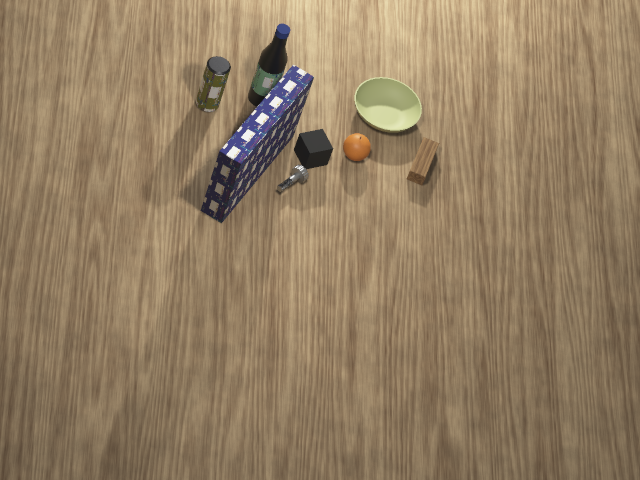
**i need the depth for the bottle at pixel <270, 66>
Round it.**
5.5 metres, roughly.

**Say the depth of the bolt at pixel <296, 176>. Round it.**
Looks like 5.5 metres.

**What's the depth of the block at pixel <313, 149> in this frame? Round it.**
Close to 5.5 metres.

**What distance is point <206, 107> from the camera at? Round it.**
5.6 metres or so.

**Please tell me the depth of point <24, 397> as seen from the camera. Round it.**
Roughly 5.0 metres from the viewpoint.

